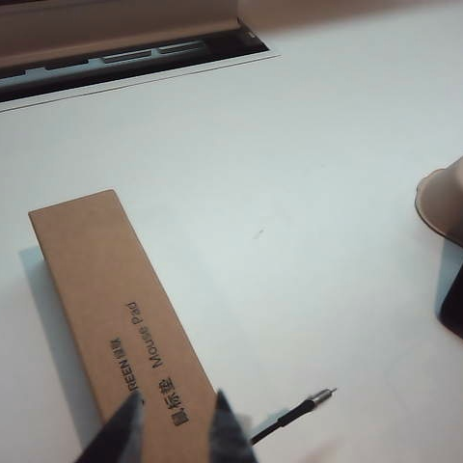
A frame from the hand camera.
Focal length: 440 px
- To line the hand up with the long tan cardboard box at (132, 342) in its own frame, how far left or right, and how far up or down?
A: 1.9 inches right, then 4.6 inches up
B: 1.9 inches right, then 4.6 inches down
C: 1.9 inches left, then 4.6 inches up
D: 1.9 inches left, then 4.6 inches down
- D
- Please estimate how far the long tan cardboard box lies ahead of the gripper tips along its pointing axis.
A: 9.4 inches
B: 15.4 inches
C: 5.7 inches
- C
